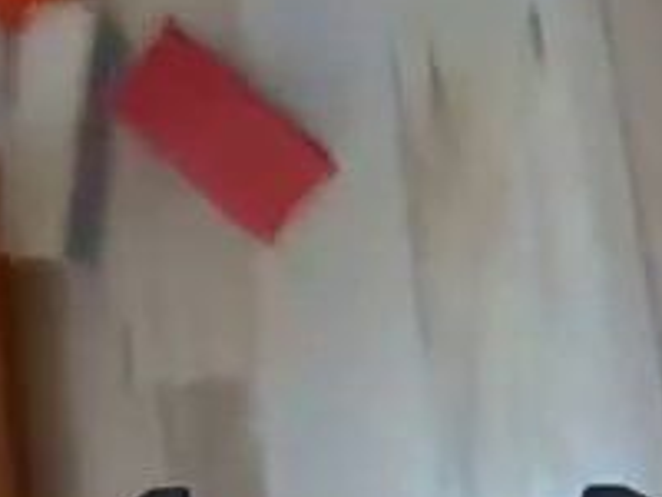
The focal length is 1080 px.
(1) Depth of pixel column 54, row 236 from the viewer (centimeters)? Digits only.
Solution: 29.5
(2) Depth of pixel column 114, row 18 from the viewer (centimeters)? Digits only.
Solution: 31.8
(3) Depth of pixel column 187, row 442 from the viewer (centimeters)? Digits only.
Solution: 27.8
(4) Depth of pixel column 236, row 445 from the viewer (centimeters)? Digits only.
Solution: 27.2
